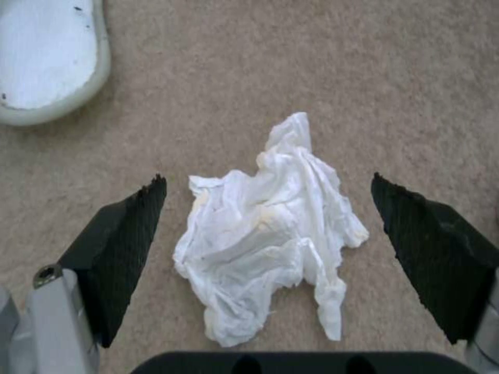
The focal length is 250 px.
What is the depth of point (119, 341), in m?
0.144
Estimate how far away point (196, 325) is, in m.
0.149
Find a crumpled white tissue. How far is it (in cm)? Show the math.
Position in the image: (265, 234)
Endpoints: (193, 291), (352, 208)
Span in the image = √((352 − 193)² + (291 − 208)²) = 179 px
Physical span ≈ 11.2 cm
Depth = focal length × physical span / span in the image = 250 × 11.2 / 179 = 15.6 cm
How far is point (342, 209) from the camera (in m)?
0.168
